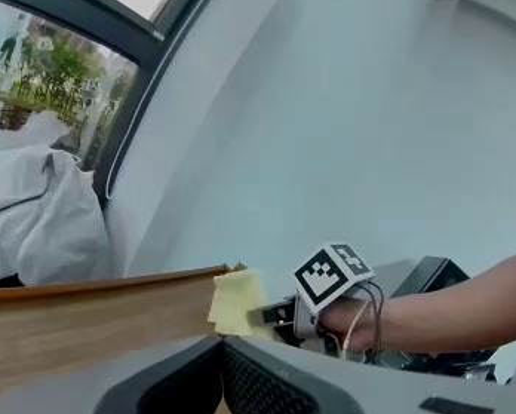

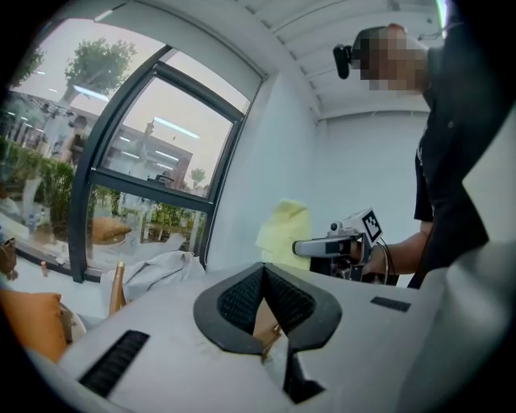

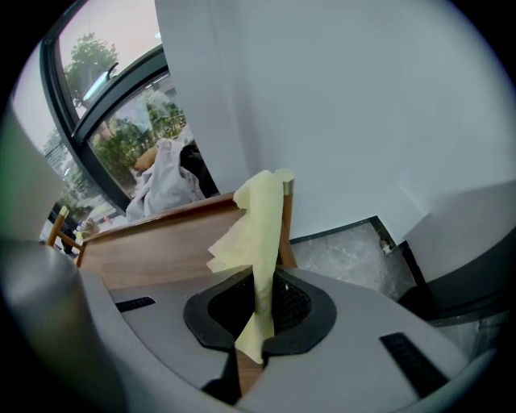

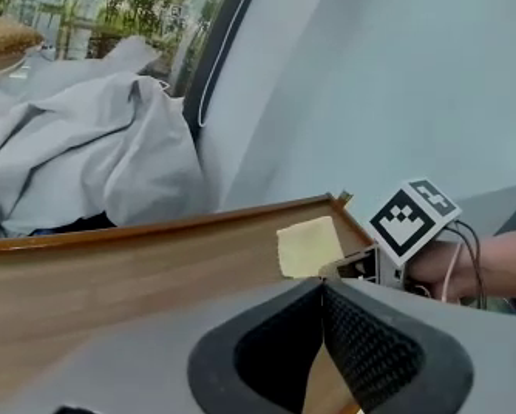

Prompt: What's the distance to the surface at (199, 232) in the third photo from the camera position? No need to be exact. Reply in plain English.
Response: Looking through the camera, the surface at (199, 232) in the third photo is about 0.15 m away.

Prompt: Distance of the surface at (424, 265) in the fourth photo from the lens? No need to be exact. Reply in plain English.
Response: The surface at (424, 265) in the fourth photo appears at a camera distance of 0.20 m.

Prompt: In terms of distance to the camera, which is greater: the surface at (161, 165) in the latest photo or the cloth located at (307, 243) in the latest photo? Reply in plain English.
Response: Of the surface at (161, 165) in the latest photo and the cloth located at (307, 243) in the latest photo, the one sitting further away is the surface at (161, 165) in the latest photo.

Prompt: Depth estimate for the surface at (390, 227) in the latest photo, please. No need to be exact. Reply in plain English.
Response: The surface at (390, 227) in the latest photo lies at roughly 0.21 m from the camera.

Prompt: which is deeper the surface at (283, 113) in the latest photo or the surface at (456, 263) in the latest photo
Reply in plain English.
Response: Of the surface at (283, 113) in the latest photo and the surface at (456, 263) in the latest photo, the one with the larger depth is the surface at (283, 113) in the latest photo.

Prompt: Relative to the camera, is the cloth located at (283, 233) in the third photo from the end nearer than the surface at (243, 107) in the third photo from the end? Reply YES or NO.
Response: YES

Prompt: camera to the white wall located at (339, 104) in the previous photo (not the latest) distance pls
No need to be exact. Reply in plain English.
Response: The distance from the camera to the white wall located at (339, 104) in the previous photo (not the latest) is 0.21 m.

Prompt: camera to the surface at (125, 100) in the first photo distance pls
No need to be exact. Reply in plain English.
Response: From the lens, the surface at (125, 100) in the first photo is about 0.56 m away.

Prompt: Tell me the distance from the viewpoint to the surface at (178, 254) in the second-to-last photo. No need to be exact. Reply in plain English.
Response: The camera sees the surface at (178, 254) in the second-to-last photo at a depth of 0.13 m.

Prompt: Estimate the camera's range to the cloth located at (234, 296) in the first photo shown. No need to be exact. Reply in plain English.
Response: The cloth located at (234, 296) in the first photo shown lies at roughly 0.36 m from the camera.

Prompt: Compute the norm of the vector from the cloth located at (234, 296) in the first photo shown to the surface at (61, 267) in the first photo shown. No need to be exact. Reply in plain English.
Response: The straight-line distance between the cloth located at (234, 296) in the first photo shown and the surface at (61, 267) in the first photo shown is 0.33 m.

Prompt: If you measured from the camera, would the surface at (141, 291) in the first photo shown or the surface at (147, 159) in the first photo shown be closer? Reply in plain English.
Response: Comparing the surface at (141, 291) in the first photo shown with the surface at (147, 159) in the first photo shown, the nearer to the camera is the surface at (141, 291) in the first photo shown.

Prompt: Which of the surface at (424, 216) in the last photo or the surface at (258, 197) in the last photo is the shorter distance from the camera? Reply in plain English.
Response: Looking at the surface at (424, 216) in the last photo and the surface at (258, 197) in the last photo, what sits nearer the lens is the surface at (424, 216) in the last photo.

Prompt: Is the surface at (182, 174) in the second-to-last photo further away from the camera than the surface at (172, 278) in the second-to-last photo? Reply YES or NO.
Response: YES

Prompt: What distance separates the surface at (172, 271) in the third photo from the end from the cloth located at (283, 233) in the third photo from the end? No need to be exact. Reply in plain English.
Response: Going straight from the surface at (172, 271) in the third photo from the end to the cloth located at (283, 233) in the third photo from the end covers 0.77 m.

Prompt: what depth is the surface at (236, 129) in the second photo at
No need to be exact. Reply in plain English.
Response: The estimated depth of the surface at (236, 129) in the second photo from the camera is 0.94 m.

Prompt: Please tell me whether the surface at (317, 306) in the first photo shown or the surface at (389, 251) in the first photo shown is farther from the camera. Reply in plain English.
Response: Between the surface at (317, 306) in the first photo shown and the surface at (389, 251) in the first photo shown, the greater distance from the camera belongs to the surface at (389, 251) in the first photo shown.

